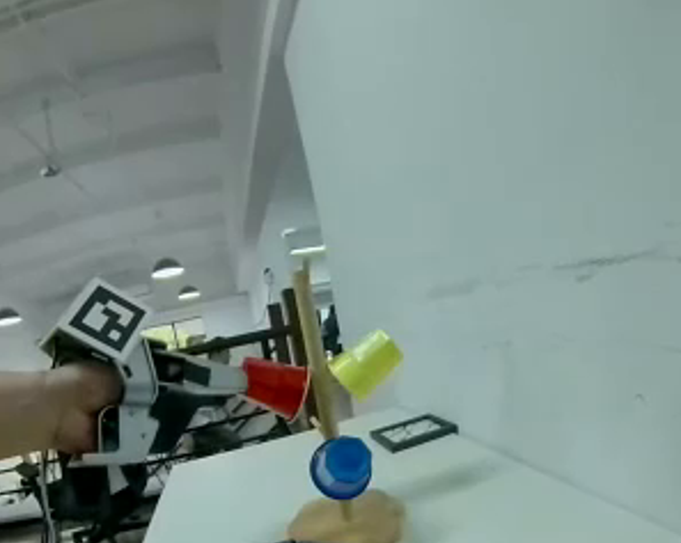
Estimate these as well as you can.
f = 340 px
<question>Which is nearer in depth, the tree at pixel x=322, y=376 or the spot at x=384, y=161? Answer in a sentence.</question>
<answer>Checking the tree at pixel x=322, y=376 against the spot at x=384, y=161, the one with less depth is the tree at pixel x=322, y=376.</answer>
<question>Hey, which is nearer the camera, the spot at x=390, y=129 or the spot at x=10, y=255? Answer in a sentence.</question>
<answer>Comparing how far the spot at x=390, y=129 and the spot at x=10, y=255 are from the camera, the nearer is the spot at x=390, y=129.</answer>
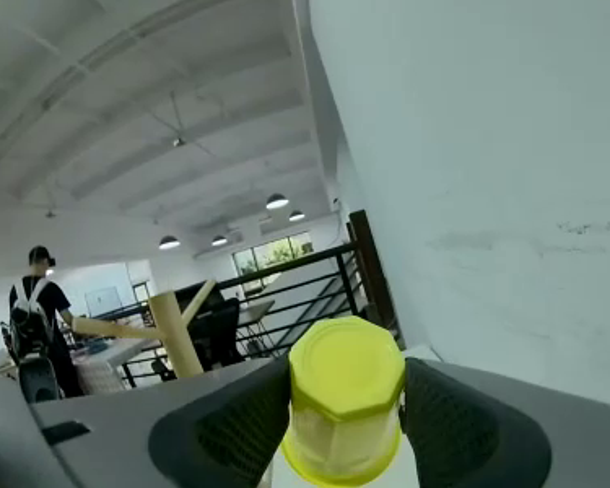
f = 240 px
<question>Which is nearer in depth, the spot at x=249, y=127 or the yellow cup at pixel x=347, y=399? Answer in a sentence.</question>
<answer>Checking the spot at x=249, y=127 against the yellow cup at pixel x=347, y=399, the one with less depth is the yellow cup at pixel x=347, y=399.</answer>
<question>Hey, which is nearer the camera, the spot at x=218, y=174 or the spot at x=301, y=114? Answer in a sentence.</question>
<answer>Comparing how far the spot at x=218, y=174 and the spot at x=301, y=114 are from the camera, the nearer is the spot at x=301, y=114.</answer>
